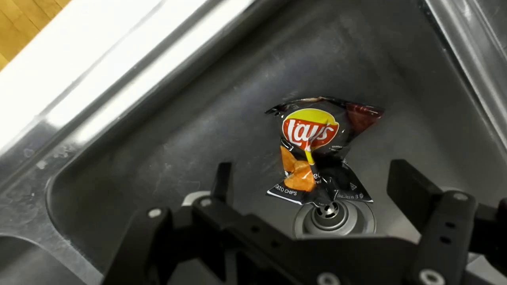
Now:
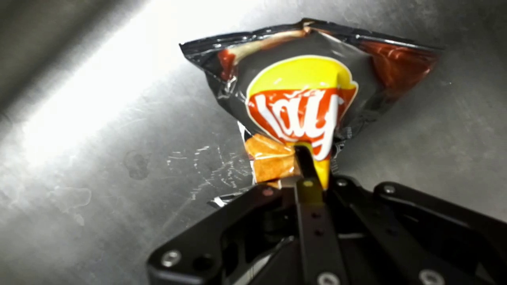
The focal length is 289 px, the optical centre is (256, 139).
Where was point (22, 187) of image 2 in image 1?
[158, 182]
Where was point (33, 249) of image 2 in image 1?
hidden
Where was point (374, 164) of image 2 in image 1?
[365, 159]
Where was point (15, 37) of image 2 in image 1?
[173, 100]
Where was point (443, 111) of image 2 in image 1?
[400, 130]
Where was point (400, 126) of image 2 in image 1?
[378, 139]
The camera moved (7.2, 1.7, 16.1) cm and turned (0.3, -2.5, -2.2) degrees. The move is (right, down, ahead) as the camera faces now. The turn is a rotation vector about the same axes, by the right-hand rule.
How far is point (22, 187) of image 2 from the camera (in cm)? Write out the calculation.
In image 1: (158, 182)
Lens distortion: small
Without the rotation = (158, 182) rotated by (-0.3, 2.5, 2.2) degrees = (170, 179)
Disparity in x = 170 - 22 = 148 px
Pixels from centre = 170 - 256 = -86 px
Depth = (focal length × move right - pixels from centre × move ahead) / disparity = (289 × 7.2 - (-86) × 16.1) / 148 = (2080.8 - (-1384.6)) / 148 = 3465.4 / 148 = 23.4 cm
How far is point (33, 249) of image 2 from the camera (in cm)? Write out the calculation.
In image 1: hidden, so can't triangulate
Depth by eye ≈ 24.9 cm
